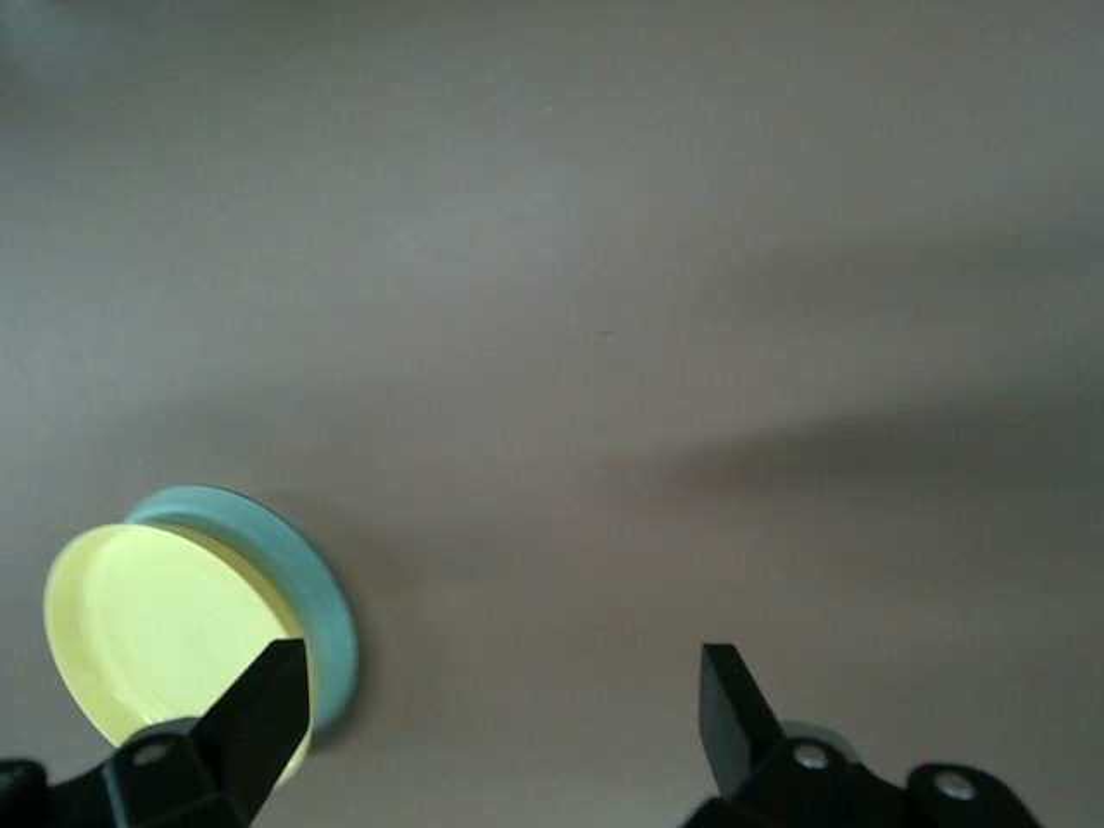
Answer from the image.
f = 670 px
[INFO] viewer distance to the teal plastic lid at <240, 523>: 38 cm
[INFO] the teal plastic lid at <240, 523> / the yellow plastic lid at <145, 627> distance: 11 cm
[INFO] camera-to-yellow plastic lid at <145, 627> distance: 42 cm
